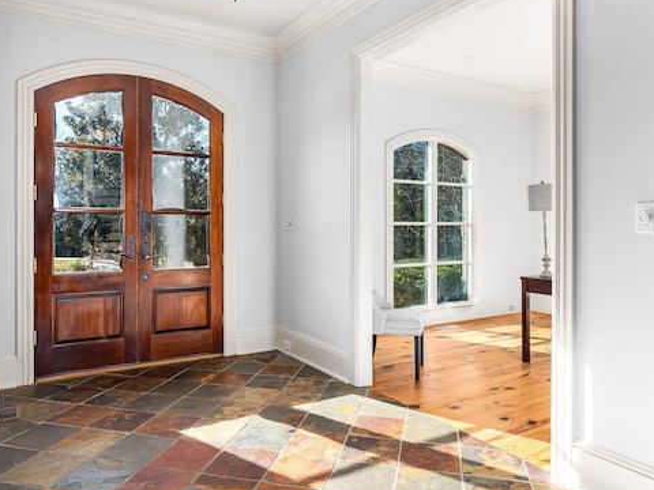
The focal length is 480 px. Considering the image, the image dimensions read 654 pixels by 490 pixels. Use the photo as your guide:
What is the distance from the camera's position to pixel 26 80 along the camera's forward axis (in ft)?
12.4

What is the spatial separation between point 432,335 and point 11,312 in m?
4.28

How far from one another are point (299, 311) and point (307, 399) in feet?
3.96

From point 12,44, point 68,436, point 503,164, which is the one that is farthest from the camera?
point 503,164

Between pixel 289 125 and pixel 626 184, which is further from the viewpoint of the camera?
pixel 289 125

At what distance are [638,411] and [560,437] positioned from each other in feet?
1.37

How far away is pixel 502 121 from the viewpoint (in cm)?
689

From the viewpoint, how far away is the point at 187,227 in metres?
4.56

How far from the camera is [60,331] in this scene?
401cm

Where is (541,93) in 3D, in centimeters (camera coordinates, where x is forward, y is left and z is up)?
(688, -302, 215)

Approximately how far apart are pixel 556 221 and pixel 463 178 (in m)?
4.43

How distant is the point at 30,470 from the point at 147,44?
3.49 meters

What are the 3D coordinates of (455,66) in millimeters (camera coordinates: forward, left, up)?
(5727, -1521, 2124)

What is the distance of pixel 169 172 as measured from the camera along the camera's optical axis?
4456mm

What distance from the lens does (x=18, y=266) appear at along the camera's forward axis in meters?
3.78

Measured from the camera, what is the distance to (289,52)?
4715mm

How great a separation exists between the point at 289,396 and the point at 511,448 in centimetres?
154

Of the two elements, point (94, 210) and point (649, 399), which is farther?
point (94, 210)

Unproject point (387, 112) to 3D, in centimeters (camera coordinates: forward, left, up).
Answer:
(591, -74, 163)

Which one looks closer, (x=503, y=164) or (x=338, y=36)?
(x=338, y=36)

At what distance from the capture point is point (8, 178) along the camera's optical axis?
3.73 metres

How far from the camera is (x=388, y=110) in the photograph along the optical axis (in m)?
5.92

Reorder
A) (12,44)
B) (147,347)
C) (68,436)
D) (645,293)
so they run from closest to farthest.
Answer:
(645,293) < (68,436) < (12,44) < (147,347)
